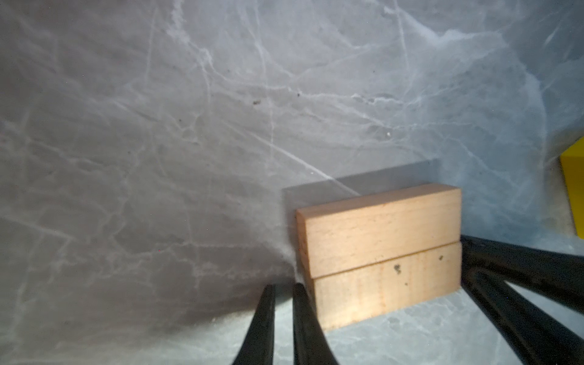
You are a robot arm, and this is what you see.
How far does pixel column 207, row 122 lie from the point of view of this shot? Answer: 8.2 centimeters
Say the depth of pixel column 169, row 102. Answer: 7.8 centimeters
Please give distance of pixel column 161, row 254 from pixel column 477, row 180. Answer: 16.3 centimeters
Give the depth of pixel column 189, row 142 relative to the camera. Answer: 8.2 centimeters
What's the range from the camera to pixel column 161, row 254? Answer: 8.6 centimeters
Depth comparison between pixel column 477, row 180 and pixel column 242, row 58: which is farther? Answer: pixel column 477, row 180
